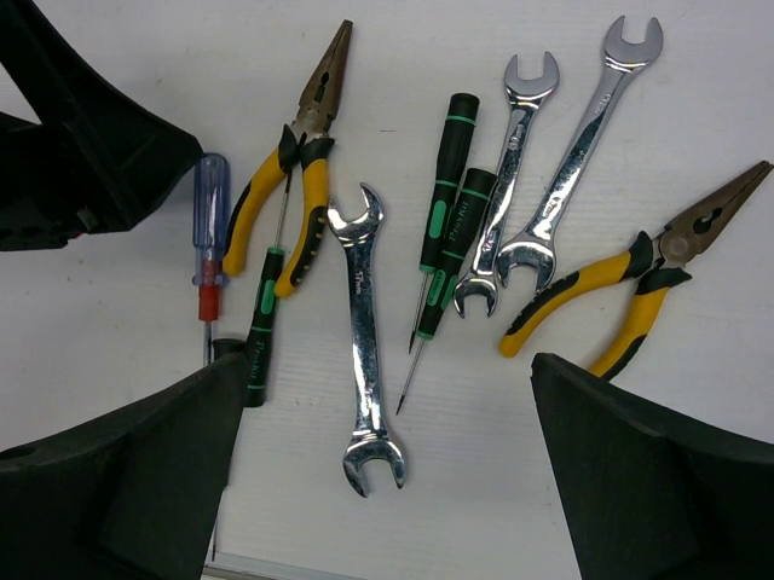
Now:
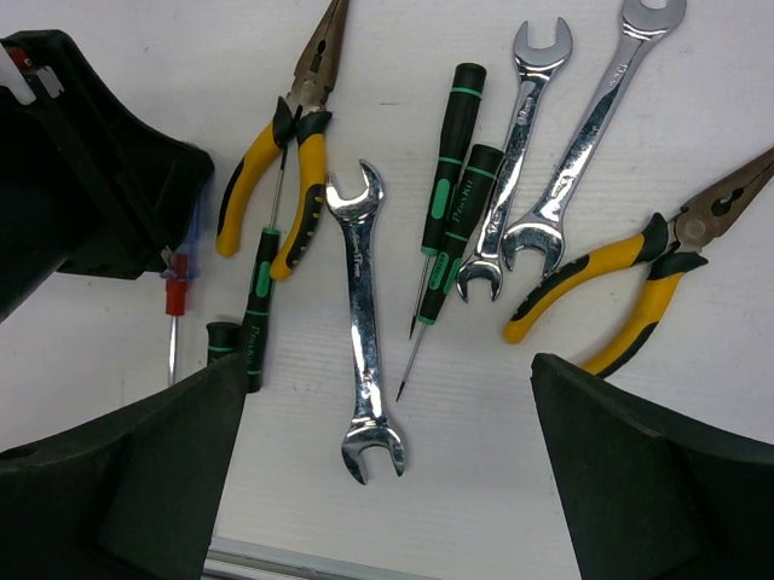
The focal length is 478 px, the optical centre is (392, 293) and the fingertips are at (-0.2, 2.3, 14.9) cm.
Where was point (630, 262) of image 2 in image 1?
[618, 278]
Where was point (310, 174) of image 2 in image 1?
[313, 197]
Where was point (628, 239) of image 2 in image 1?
[616, 256]
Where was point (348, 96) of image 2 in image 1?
[350, 123]
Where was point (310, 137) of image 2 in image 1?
[313, 162]
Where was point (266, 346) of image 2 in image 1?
[270, 362]
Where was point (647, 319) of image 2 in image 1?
[636, 332]
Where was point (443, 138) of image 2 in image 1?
[439, 162]
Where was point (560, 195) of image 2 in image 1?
[551, 215]
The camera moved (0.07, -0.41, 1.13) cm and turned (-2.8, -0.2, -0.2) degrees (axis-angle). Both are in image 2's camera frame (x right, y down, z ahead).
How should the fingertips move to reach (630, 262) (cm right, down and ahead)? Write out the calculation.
Match in image 1: (618, 278)
Lens distortion: small
Corrected for the turn = (618, 278) rotated by (2.8, 0.2, 0.2) degrees = (621, 255)
Shift in x = 621 - 630 = -9 px, too small to triangulate
Depth by eye ≈ 22.9 cm
Right of the camera = (x - centre x) * depth / focal length = (630 - 392) * 22.9 / 478 = 11.4 cm
Down from the camera = (y - centre y) * depth / focal length = (262 - 293) * 22.9 / 478 = -1.5 cm
From the fingertips = (right, down, depth) - fingertips = (11.4, -1.5, 22.9) - (-0.2, 2.3, 14.9) = (11.6, -3.8, 8.0) cm
Between the fingers? no
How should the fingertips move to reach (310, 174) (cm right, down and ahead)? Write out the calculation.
Match in image 1: (313, 197)
Lens distortion: small
Corrected for the turn = (313, 197) rotated by (2.8, 0.2, 0.2) degrees = (314, 172)
Shift in x = 314 - 310 = 4 px, too small to triangulate
Depth by eye ≈ 25.9 cm
Right of the camera = (x - centre x) * depth / focal length = (310 - 392) * 25.9 / 478 = -4.4 cm
Down from the camera = (y - centre y) * depth / focal length = (174 - 293) * 25.9 / 478 = -6.4 cm
From the fingertips = (right, down, depth) - fingertips = (-4.4, -6.4, 25.9) - (-0.2, 2.3, 14.9) = (-4.2, -8.7, 11.0) cm
Between the fingers? no
